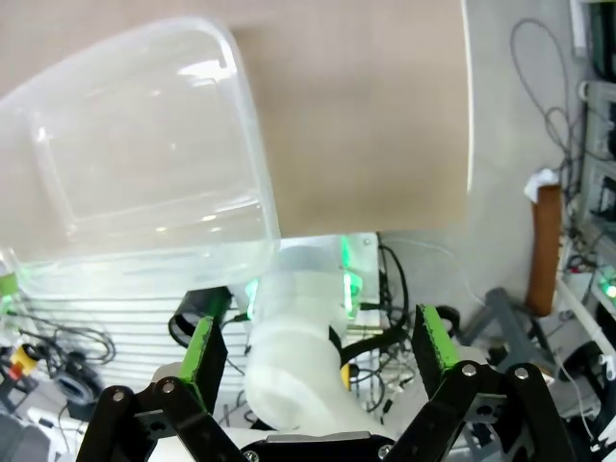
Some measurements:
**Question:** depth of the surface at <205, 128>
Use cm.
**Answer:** 31.9 centimetres

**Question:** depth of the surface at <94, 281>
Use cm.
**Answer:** 60.0 centimetres

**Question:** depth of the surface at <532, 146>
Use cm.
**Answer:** 112.5 centimetres

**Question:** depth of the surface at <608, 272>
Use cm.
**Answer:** 129.1 centimetres

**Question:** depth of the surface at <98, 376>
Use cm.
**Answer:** 74.1 centimetres

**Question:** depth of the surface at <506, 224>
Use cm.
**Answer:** 128.5 centimetres

